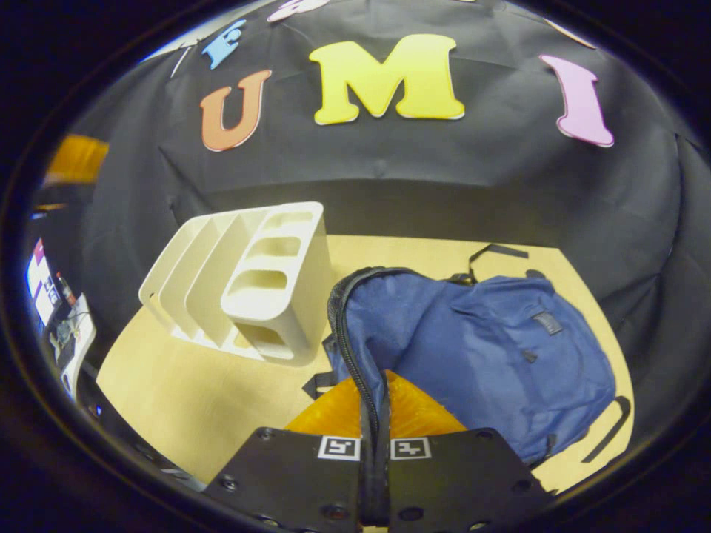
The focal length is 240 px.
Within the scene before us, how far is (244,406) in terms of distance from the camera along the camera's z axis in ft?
0.959

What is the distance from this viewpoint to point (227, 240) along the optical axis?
1.336 ft

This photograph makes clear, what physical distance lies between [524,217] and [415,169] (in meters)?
0.313

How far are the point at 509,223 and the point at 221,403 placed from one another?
0.778m

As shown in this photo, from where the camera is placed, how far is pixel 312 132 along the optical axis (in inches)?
21.99

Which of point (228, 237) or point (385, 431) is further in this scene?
point (228, 237)

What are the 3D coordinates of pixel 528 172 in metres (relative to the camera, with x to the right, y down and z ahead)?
(0.395, -0.267, 0.429)

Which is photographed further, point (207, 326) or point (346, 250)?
point (346, 250)

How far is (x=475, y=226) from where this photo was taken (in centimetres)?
58.5

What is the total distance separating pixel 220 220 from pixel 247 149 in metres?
0.343

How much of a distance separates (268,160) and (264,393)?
67.9 centimetres

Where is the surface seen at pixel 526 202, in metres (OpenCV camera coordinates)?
(0.417, -0.195, 0.482)

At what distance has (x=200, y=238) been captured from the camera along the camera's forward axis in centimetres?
43.8

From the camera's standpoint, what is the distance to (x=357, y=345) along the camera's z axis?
0.147m

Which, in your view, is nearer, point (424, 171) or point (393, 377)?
point (393, 377)

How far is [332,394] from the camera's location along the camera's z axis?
11.0 cm

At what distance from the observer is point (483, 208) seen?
21.21 inches

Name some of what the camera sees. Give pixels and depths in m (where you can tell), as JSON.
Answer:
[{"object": "light wooden table", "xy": [199, 400], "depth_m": 0.298}, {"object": "blue schoolbag", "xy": [495, 348]}, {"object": "white bookshelf", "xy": [251, 289], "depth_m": 0.327}]
